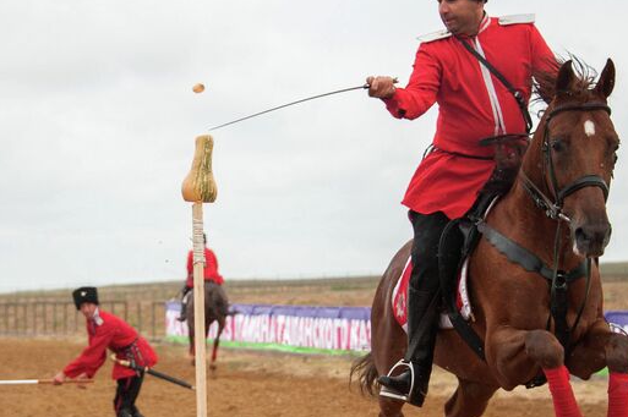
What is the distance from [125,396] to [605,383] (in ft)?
27.9

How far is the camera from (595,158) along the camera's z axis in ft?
15.4

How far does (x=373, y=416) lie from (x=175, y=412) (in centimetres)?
374

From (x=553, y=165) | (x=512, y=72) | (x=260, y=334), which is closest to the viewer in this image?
(x=553, y=165)

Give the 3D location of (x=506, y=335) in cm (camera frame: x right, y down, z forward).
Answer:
(101, 67, 494)

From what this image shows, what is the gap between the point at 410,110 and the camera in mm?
5307

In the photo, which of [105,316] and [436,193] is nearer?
[436,193]

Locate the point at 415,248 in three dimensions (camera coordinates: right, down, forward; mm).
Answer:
(629, 251, 5843)

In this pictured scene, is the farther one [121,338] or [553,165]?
[121,338]

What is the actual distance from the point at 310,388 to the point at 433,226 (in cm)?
1332

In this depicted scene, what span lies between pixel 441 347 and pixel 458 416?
105 centimetres

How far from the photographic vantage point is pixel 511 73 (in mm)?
5733

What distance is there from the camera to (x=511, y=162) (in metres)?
5.65

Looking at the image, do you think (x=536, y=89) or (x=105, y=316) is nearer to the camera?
(x=536, y=89)

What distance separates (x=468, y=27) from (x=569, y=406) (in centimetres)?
234

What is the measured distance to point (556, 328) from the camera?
5018 mm

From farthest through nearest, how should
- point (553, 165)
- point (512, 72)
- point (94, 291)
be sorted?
point (94, 291) → point (512, 72) → point (553, 165)

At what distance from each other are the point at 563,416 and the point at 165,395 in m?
15.0

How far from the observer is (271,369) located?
22.0 metres

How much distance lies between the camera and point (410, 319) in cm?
584

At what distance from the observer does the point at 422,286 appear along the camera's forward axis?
18.8 feet

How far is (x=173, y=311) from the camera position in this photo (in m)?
29.4

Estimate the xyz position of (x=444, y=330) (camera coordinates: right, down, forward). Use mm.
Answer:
(813, 760, 5842)
